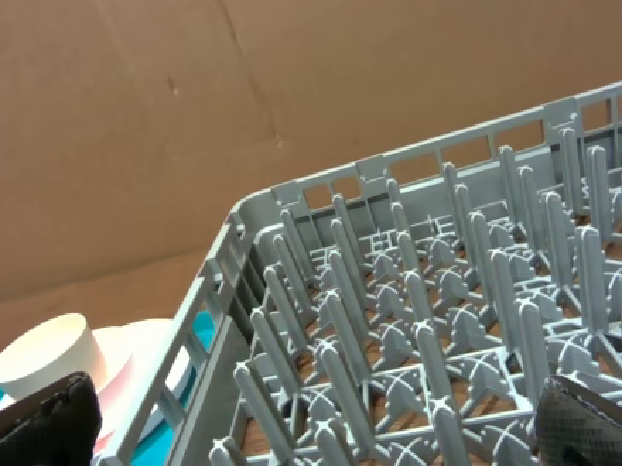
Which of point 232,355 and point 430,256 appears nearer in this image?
point 232,355

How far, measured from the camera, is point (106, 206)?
687mm

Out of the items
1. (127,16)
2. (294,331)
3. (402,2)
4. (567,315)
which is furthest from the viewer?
(127,16)

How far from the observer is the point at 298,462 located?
28.0 centimetres

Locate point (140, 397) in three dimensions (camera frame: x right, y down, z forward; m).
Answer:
(-0.094, 0.091, 0.254)

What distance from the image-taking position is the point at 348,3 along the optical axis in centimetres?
50.8

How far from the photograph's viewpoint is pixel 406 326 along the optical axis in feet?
1.174

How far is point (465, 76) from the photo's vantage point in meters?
0.527

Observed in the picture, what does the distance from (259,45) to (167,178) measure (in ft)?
0.748

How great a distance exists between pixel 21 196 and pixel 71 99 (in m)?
0.197

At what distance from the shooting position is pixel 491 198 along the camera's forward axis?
46.1 centimetres

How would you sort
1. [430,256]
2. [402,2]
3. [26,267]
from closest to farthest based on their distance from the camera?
1. [430,256]
2. [402,2]
3. [26,267]

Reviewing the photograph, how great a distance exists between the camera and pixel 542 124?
1.437 ft

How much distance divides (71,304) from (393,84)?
1.831 ft

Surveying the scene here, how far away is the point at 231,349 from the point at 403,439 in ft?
0.507

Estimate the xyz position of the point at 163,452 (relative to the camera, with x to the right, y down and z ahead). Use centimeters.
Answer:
(-11.2, 16.7, 34.8)

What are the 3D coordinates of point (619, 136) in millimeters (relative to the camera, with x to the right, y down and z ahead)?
(292, -92, 426)

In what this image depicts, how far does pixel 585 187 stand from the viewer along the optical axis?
0.437 meters

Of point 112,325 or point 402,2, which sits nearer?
point 402,2

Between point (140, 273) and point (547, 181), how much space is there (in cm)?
56.5

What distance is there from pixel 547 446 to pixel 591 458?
0.014 metres

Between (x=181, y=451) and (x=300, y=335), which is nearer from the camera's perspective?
(x=181, y=451)

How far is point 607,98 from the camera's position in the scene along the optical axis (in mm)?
418
